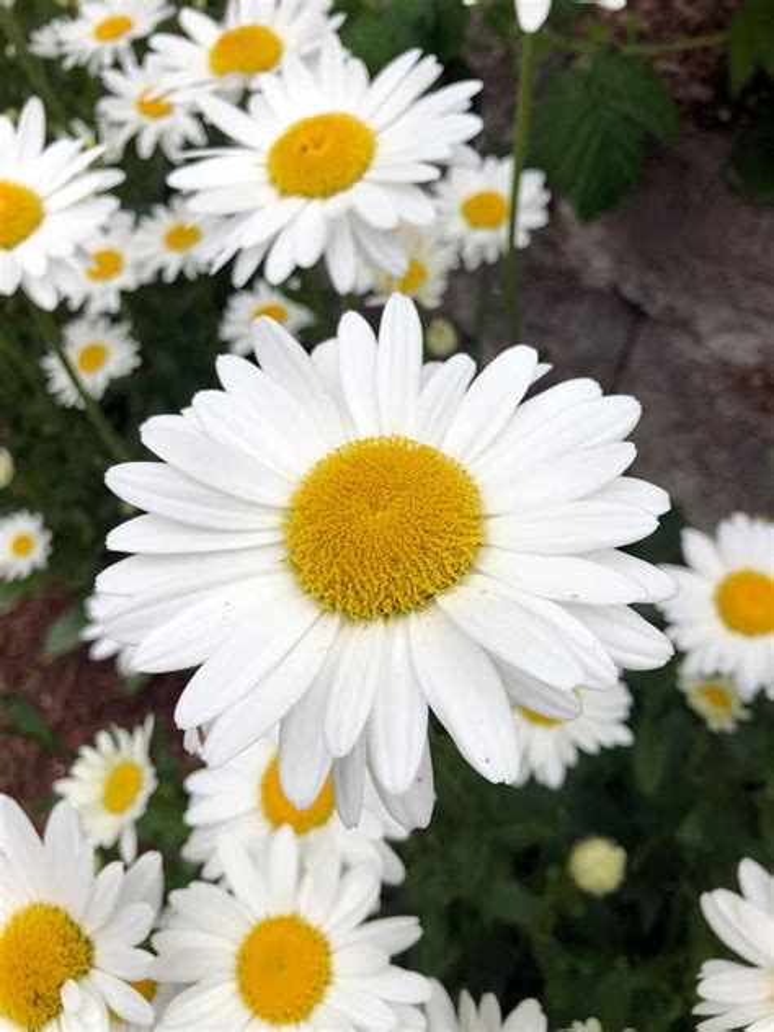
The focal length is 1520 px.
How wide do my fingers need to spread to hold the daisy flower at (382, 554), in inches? 2.9 inches
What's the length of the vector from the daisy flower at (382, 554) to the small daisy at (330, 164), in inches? 4.6 inches
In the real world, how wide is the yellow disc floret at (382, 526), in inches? 1.1 inches
